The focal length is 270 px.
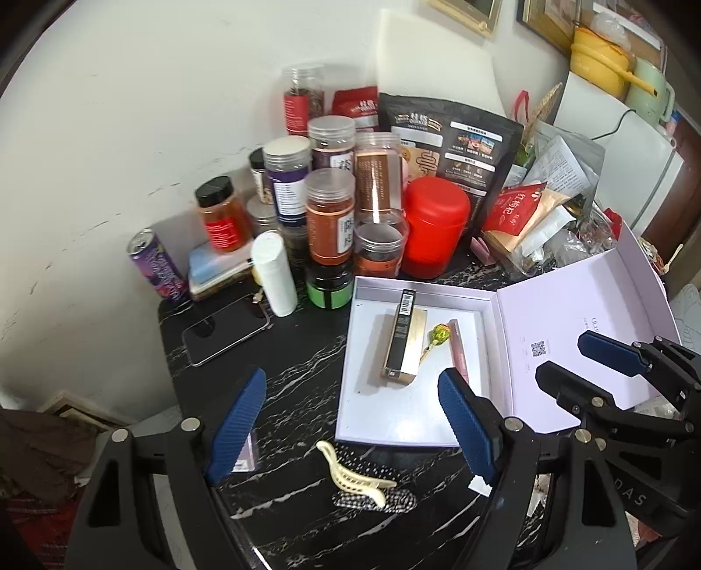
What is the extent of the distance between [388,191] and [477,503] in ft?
1.396

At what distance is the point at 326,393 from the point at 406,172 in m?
0.346

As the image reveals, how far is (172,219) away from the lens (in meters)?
0.343

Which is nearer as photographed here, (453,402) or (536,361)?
(453,402)

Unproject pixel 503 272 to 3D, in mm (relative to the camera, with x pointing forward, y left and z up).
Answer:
(464, -301, 46)

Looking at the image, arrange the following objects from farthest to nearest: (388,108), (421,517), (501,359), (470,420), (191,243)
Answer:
(191,243)
(388,108)
(501,359)
(421,517)
(470,420)

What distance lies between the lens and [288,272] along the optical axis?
34.8 cm

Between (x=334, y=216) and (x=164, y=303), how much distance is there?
0.360m

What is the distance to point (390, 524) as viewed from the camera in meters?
0.242

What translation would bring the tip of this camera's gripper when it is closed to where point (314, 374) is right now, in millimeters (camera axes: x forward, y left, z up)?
(226, 48, -72)

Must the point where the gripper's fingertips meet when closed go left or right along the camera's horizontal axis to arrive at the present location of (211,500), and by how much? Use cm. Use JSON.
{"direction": "left", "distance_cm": 3.3}

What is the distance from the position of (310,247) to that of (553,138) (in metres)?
0.595

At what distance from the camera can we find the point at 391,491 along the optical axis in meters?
0.251

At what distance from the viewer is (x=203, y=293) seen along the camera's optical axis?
0.408 meters

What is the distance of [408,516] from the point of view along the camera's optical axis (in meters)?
0.247

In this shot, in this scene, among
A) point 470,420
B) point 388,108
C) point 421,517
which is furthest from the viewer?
point 388,108

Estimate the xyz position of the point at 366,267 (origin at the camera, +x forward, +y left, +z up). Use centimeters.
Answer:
(38.8, -2.5, 4.2)

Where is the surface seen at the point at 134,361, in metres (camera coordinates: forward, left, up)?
(0.473, 0.510, -0.154)

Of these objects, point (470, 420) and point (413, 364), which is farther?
point (413, 364)

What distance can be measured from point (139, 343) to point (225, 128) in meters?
0.472

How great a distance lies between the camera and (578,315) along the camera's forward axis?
25.7 cm

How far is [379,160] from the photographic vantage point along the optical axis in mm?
288

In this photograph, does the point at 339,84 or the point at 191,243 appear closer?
the point at 339,84

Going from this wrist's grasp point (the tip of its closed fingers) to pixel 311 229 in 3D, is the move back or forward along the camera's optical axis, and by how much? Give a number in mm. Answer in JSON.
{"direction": "forward", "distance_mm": 189}

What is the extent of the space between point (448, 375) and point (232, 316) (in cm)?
37.1

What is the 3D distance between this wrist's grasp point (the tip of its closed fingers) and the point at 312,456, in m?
0.237

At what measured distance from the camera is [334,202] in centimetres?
28.5
